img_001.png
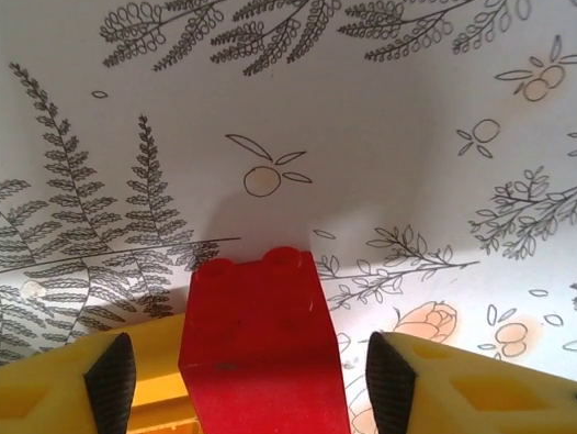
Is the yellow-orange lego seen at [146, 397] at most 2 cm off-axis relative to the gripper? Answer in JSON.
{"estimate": false}
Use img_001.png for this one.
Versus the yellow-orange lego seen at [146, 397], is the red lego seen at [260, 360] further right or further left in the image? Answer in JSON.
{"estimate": "right"}
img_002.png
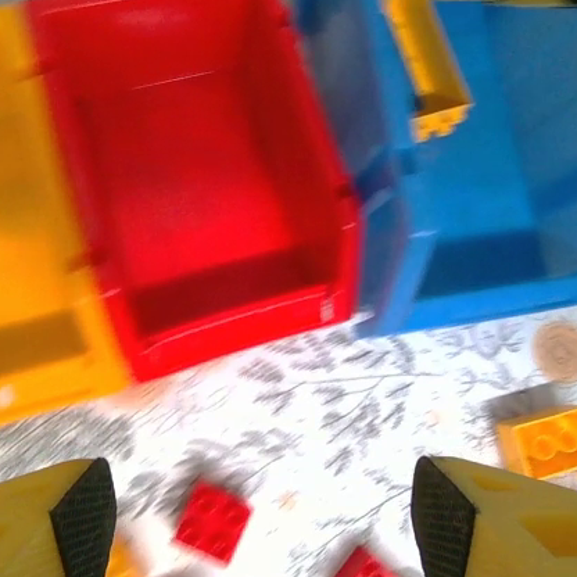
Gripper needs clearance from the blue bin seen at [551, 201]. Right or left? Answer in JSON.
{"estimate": "left"}
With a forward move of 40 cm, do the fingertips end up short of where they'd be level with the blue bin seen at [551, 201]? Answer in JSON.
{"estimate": false}
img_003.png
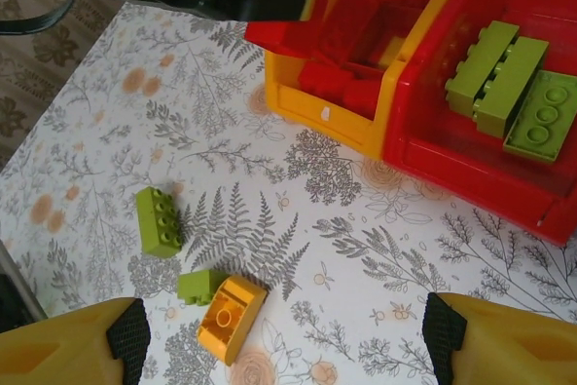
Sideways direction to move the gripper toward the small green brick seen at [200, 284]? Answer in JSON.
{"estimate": "left"}
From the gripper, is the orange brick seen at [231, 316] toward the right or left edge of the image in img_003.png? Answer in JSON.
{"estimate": "left"}
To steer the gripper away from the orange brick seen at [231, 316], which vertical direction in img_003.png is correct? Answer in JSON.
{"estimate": "up"}
